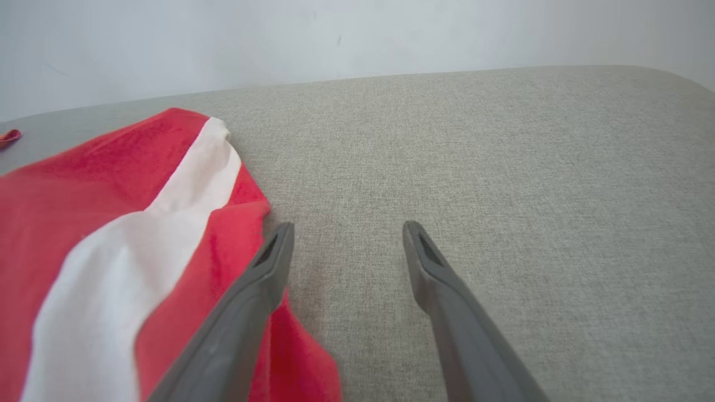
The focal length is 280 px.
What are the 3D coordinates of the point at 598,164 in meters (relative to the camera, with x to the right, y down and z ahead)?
(0.159, -0.022, 0.173)

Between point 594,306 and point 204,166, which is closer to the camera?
point 594,306

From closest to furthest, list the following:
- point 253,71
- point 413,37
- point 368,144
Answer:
point 368,144 → point 413,37 → point 253,71

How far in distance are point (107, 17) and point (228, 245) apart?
1.828 feet

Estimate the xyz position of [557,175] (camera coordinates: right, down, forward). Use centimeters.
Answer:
(12.7, -1.5, 16.9)

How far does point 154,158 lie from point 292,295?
0.109 m

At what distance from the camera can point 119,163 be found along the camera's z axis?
0.470 ft

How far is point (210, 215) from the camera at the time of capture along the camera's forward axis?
138 millimetres

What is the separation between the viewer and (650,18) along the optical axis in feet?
1.171

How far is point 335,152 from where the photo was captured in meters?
0.202

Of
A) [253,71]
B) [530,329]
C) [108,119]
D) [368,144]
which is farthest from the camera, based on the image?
[253,71]

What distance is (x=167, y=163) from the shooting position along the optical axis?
15.3cm

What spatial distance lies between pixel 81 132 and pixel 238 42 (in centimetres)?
26.2

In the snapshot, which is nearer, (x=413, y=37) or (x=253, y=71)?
(x=413, y=37)

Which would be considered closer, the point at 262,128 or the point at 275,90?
the point at 262,128

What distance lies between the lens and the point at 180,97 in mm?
325

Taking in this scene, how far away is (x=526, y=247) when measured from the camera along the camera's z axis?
139 mm

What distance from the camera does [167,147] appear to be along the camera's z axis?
0.155 metres

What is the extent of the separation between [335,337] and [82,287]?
0.092m

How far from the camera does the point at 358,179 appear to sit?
181 mm

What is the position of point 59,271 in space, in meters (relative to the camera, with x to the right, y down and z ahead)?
(-0.092, 0.022, 0.080)

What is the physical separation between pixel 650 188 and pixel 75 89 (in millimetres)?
852

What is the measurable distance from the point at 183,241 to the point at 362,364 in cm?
9.5
